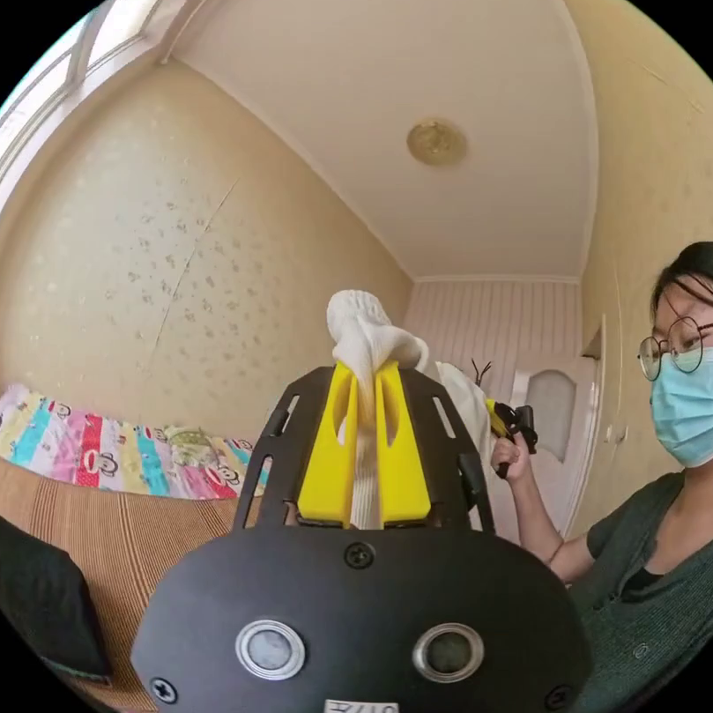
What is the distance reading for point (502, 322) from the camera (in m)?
2.461

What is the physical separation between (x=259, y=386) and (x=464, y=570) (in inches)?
75.50

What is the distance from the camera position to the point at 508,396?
2.234m

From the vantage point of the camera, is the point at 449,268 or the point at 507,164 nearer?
the point at 507,164

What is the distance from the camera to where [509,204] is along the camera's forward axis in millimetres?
1598

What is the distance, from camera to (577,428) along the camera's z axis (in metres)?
1.753

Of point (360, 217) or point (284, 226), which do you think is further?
point (360, 217)

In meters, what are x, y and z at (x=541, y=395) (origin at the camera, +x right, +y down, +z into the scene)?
(1.856, 0.382, 2.056)

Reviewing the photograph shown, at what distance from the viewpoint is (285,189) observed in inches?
68.05

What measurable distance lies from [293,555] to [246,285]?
6.083 feet

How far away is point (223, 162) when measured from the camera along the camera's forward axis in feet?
4.287

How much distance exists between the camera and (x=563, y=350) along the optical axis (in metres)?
2.014

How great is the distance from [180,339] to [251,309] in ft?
1.796

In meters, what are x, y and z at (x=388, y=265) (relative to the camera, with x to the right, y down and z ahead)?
(0.367, -1.076, 2.819)

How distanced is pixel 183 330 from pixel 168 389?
0.379 metres

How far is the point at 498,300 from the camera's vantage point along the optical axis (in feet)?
8.363

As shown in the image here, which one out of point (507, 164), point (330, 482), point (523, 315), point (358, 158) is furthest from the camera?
point (523, 315)

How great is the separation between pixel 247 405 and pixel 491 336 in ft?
8.183

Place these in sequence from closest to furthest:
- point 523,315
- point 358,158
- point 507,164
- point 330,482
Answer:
point 330,482 < point 507,164 < point 358,158 < point 523,315

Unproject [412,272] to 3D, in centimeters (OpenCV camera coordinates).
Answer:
(72.5, -111.0, 313.2)

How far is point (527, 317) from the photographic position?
231.9 cm

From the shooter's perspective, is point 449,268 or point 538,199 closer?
point 538,199

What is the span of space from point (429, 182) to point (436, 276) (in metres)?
1.466
